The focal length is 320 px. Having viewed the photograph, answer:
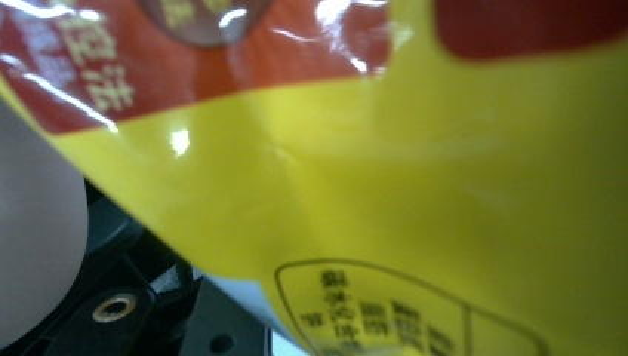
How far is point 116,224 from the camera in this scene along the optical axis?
268 millimetres
